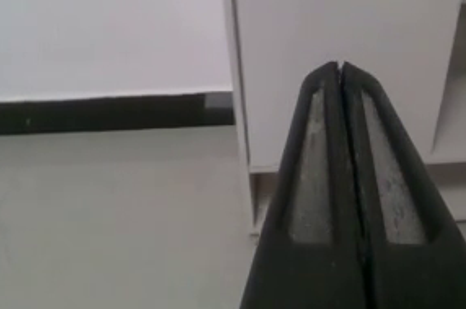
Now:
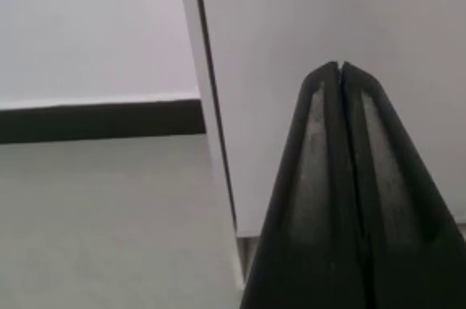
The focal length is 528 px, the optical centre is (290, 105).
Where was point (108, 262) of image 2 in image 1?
[144, 217]
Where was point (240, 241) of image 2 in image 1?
[255, 180]
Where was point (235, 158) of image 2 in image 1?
[255, 94]
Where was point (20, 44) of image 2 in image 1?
[80, 43]
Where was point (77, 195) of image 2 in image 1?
[117, 169]
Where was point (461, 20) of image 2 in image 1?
out of view
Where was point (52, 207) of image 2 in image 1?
[97, 177]
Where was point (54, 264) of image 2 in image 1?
[100, 218]
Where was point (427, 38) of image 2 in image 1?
out of view
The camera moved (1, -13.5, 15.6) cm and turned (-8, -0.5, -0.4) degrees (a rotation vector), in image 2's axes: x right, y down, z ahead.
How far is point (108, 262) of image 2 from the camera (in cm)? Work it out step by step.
Match in image 1: (144, 217)
Lens distortion: small
Without the rotation = (144, 217) rotated by (8, 0.5, 0.4) degrees = (151, 141)
Shift in y = 141 − 262 = -121 px
Pixels from centre = 141 − 105 = 36 px
Depth = (focal length × move down − pixels from centre × move ahead) / shift = (528 × (-13.5) − 36 × 15.6) / (-121) = (-7128 − 561.6) / (-121) = -7689.6 / (-121) = 63.6 cm
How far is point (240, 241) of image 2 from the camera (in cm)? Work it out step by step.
Match in image 1: (255, 180)
Lens distortion: small
Without the rotation = (255, 180) rotated by (8, 0.5, 0.4) degrees = (260, 106)
Shift in y = 106 − 241 = -135 px
Pixels from centre = 106 − 105 = 1 px
Depth = (focal length × move down − pixels from centre × move ahead) / shift = (528 × (-13.5) − 1 × 15.6) / (-135) = (-7128 − 15.6) / (-135) = -7143.6 / (-135) = 52.9 cm
